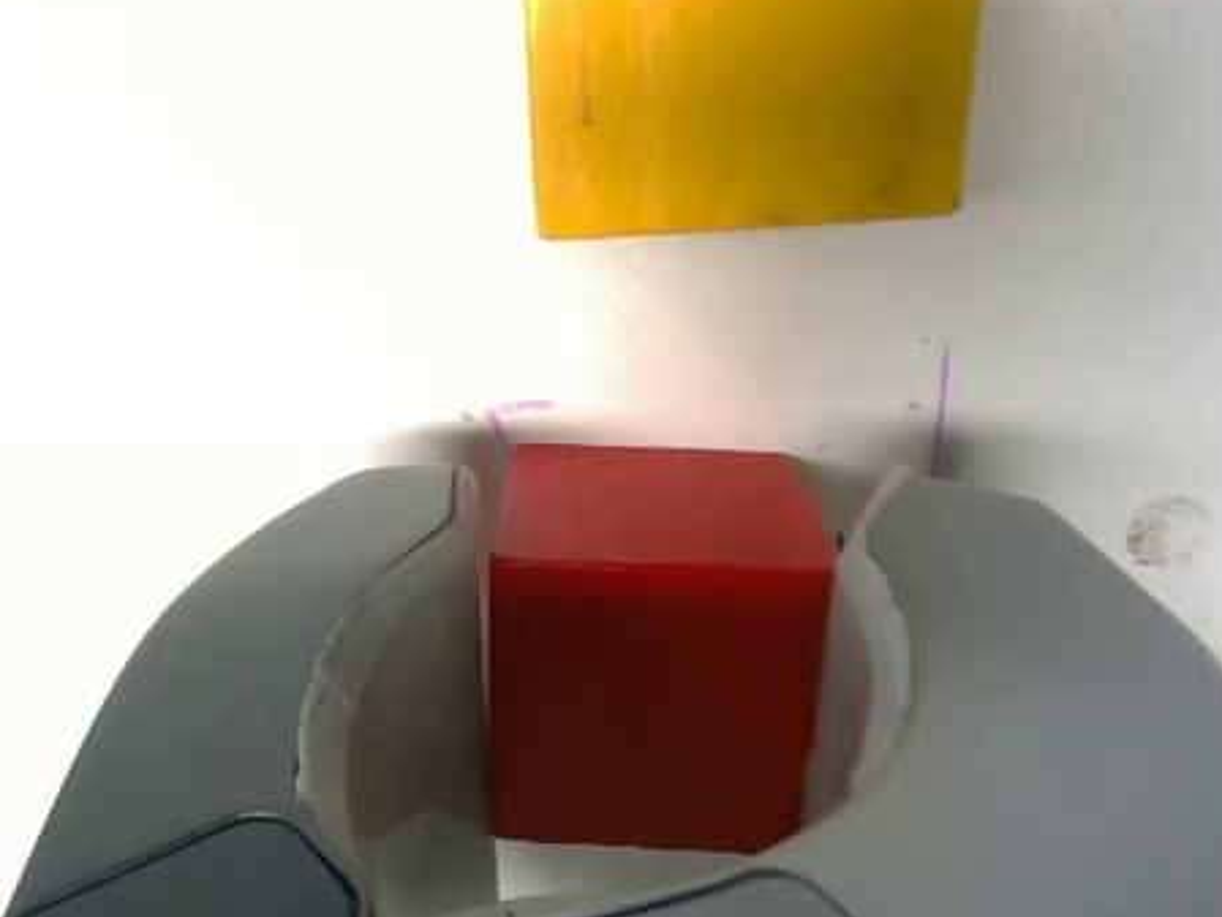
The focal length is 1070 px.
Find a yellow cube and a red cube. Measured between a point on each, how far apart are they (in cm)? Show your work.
Yellow cube: at (747, 72), depth ≈ 9.6 cm
Red cube: at (657, 643), depth ≈ 11.8 cm
Offset across the image ≈ 5.4 cm
Depth offset = 11.8 − 9.6 = 2.2 cm
Total distance = √(offset across the image² + depth offset²) = √(5.4² + 2.2²) = 5.8 cm
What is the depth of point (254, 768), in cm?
8.0
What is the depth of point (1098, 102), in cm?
12.8
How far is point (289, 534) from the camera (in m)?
0.11
